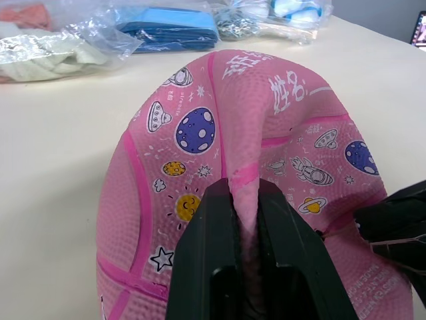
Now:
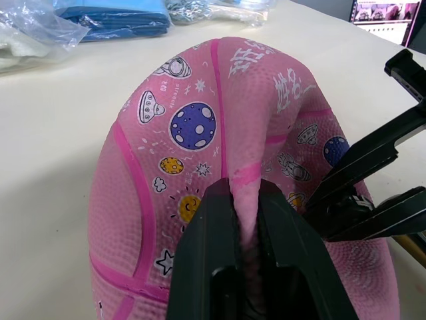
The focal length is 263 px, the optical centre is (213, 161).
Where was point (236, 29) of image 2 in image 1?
[283, 46]
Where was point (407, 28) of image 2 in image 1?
out of view
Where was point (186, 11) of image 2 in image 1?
[234, 28]
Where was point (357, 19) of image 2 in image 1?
[420, 40]
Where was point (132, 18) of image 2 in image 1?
[183, 33]
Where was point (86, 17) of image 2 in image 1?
[142, 31]
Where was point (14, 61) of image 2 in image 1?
[78, 67]
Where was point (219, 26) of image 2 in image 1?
[266, 43]
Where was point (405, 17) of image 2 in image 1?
out of view
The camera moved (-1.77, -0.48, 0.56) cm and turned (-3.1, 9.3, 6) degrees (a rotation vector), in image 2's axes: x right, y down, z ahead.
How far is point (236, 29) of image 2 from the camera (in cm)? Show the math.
Same point in image 1: (283, 46)
Lens distortion: small
Corrected for the turn = (283, 46) rotated by (3.1, -9.3, -6) degrees = (227, 27)
Disparity in x = 227 - 236 = -9 px, too small to triangulate
Depth ~ 51.0 cm
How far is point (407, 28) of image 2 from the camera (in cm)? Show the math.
Same point in image 1: out of view, so can't triangulate
Depth ~ 89.7 cm
